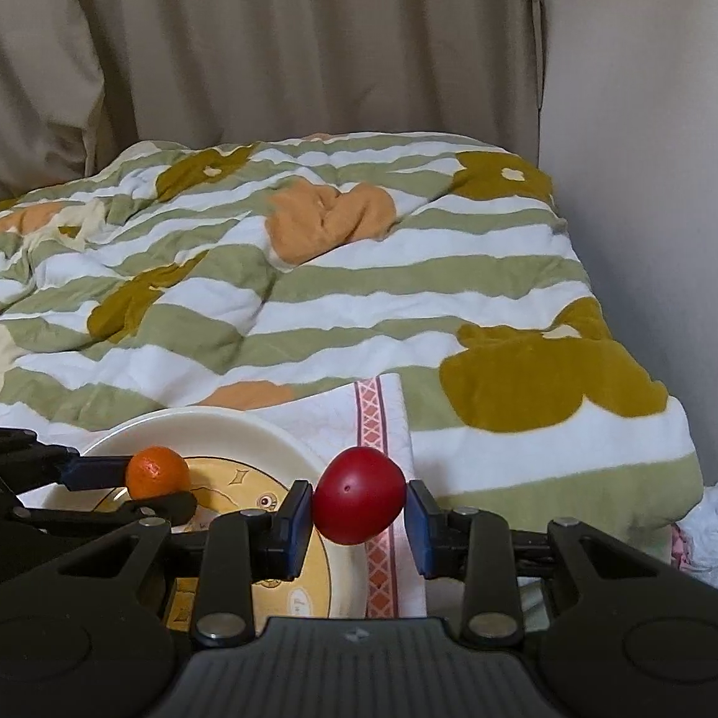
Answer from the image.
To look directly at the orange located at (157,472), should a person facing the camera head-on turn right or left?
right

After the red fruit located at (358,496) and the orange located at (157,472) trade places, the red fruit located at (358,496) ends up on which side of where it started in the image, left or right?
left

